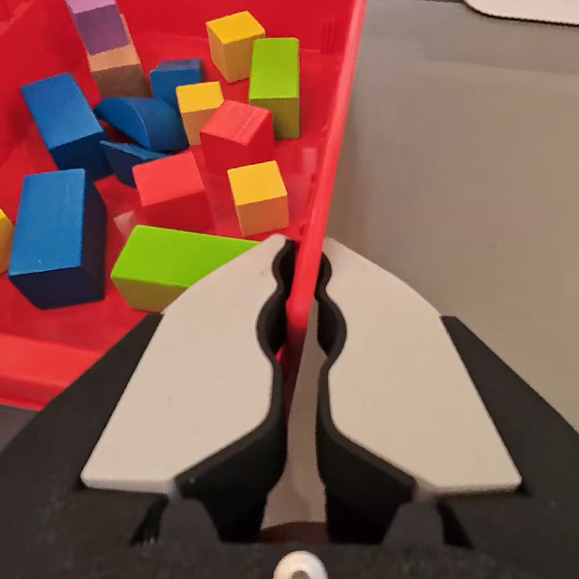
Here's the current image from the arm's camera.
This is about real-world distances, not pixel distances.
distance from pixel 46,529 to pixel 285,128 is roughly 24 cm
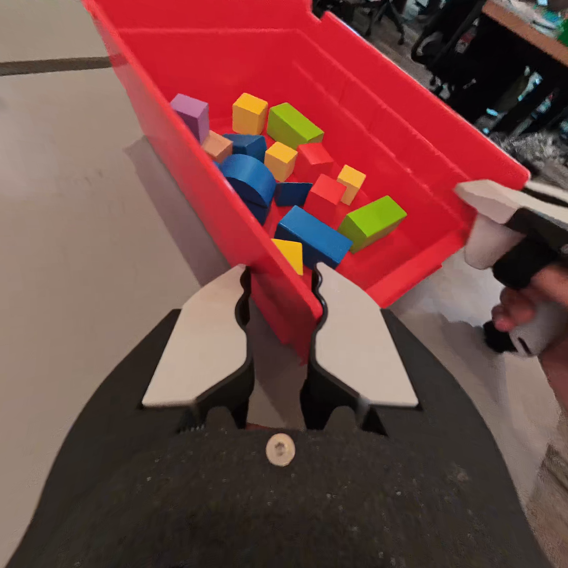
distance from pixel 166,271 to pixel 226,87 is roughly 22 cm
